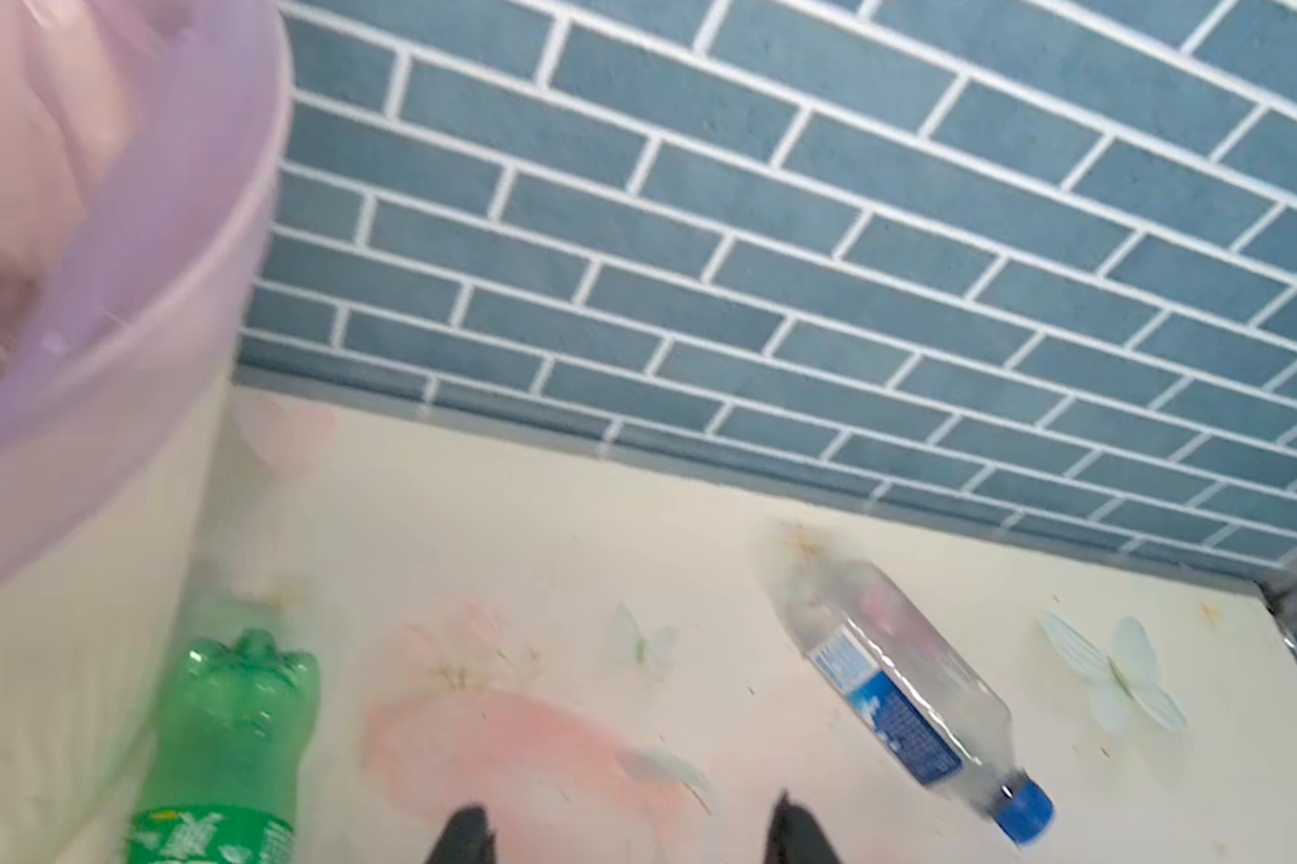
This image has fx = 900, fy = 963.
(1) To have a horizontal scan of the image reach the green bottle at (x=209, y=844) only after the white bottle at (x=851, y=615), should it begin at the left or right edge?
1. right 2. left
Solution: 1
(2) At a constant speed, which of the green bottle at (x=209, y=844) or the white bottle at (x=851, y=615) would the camera reach sooner if heading straight for it?
1. the white bottle 2. the green bottle
Solution: 2
(3) Suppose the green bottle at (x=209, y=844) stays put and the white bottle at (x=851, y=615) gets nudged away from it. Seen from the camera, does the white bottle at (x=851, y=615) slide right or left?
1. left 2. right
Solution: 2
(4) Scanning the photo from top to bottom, which of the green bottle at (x=209, y=844) or the white bottle at (x=851, y=615) would you reach last?
1. the green bottle 2. the white bottle
Solution: 1
(5) Suppose a depth-based mist overlay is applied to the picture. Which of the green bottle at (x=209, y=844) or the white bottle at (x=851, y=615) would be hidden less by the mist?
1. the white bottle 2. the green bottle
Solution: 2
